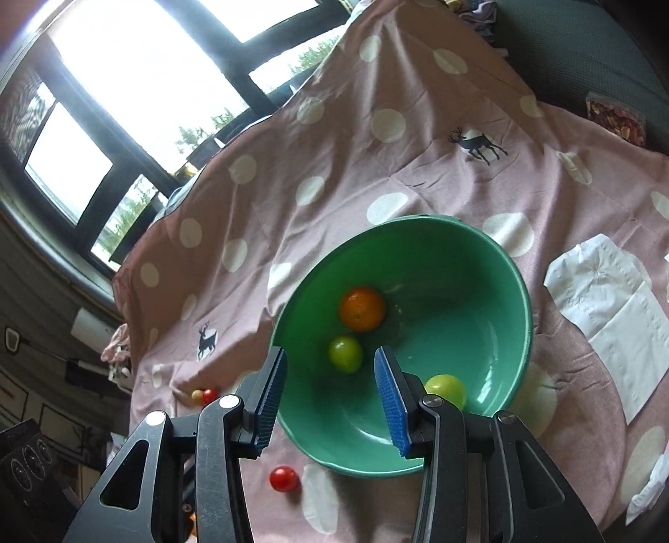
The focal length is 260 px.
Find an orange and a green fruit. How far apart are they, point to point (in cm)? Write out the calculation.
Orange: at (363, 306), depth ≈ 24.0 cm
Green fruit: at (345, 351), depth ≈ 23.5 cm
Offset across the image ≈ 4.5 cm
Depth offset = 24.0 - 23.5 = 0.5 cm
Straight-line distance = sqrt(offset across the image^2 + depth offset^2) = sqrt(4.5^2 + 0.5^2) = 4.5 cm
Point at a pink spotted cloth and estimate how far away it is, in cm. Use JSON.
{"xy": [361, 149], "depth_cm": 43.3}
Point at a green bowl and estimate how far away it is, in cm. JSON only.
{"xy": [458, 317], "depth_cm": 21.3}
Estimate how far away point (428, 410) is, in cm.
7.2
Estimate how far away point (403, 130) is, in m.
0.386
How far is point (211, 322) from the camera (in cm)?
45.7
